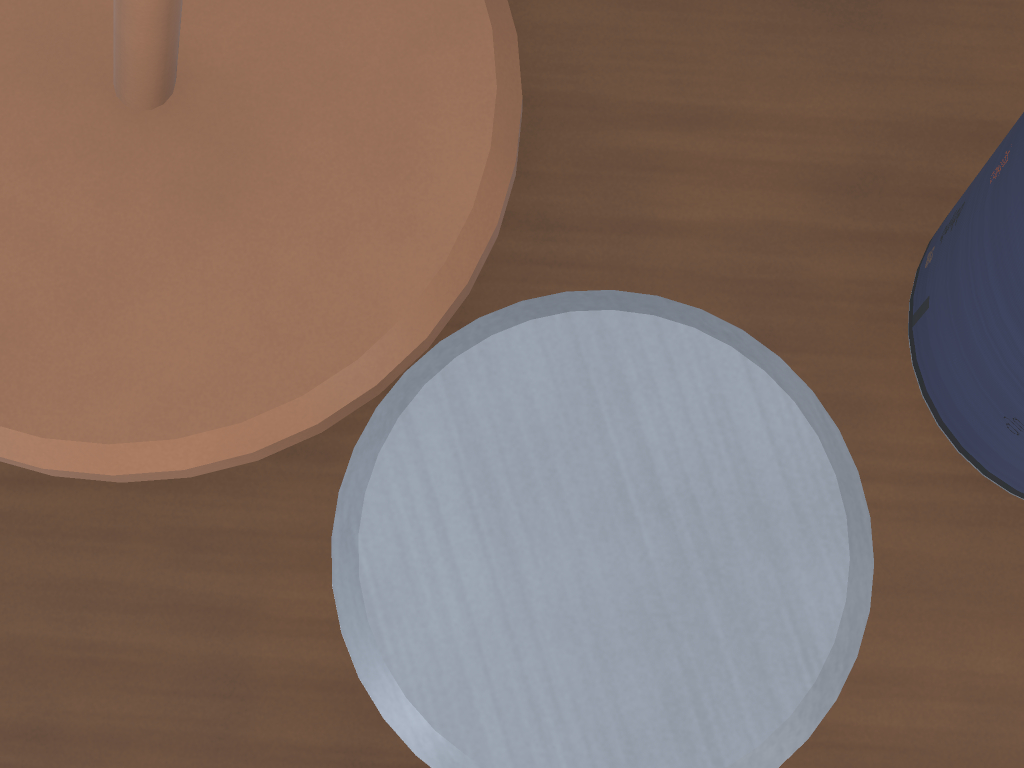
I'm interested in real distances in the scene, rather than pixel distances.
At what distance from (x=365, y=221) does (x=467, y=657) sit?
131 mm

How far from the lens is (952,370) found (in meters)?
0.33

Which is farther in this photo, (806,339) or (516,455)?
(806,339)

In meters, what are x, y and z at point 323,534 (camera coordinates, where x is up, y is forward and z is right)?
(-0.029, 0.356, -0.037)

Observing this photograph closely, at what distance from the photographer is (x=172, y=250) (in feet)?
1.15

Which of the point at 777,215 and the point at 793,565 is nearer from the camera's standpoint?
the point at 793,565

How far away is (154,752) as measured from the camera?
13.66 inches

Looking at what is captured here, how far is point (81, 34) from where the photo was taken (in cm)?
36.0

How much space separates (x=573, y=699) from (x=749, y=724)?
0.02m

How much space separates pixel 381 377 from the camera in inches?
13.76

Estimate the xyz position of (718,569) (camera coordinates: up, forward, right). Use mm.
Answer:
(-25, 244, 28)

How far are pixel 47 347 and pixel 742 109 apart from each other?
147mm

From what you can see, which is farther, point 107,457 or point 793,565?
point 107,457

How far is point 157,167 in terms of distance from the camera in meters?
0.35

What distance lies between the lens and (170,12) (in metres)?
0.32

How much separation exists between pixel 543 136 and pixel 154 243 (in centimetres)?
8.2

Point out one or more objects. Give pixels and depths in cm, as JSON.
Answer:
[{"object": "can", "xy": [602, 544], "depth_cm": 24.5}]

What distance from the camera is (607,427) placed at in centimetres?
24.9
